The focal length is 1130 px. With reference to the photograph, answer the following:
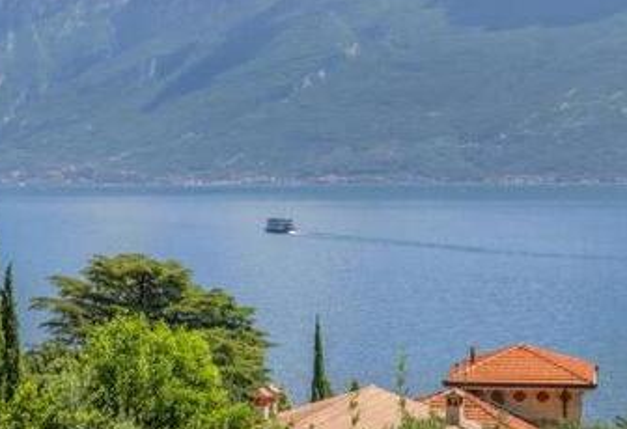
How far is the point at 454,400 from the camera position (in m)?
36.2

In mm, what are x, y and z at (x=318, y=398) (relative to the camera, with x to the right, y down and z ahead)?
(163, 7605, 47153)

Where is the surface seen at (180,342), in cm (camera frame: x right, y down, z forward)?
(-260, 248, 2192)

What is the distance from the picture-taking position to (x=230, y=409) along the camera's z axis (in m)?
22.3

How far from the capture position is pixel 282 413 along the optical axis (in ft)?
129

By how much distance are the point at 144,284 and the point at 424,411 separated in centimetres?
1098

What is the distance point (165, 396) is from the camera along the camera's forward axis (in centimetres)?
2089

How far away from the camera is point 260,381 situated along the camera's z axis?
40.9 m

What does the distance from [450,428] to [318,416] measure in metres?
4.76

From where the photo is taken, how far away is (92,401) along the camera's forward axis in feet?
66.5

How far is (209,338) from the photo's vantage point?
3816 cm

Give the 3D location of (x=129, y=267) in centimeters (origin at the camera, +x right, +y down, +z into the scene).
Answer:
(-657, 190, 4010)

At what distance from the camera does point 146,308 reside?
40204 millimetres

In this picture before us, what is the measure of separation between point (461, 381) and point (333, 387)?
62.0ft

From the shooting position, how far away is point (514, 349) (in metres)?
48.2

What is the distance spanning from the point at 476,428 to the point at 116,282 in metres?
13.8
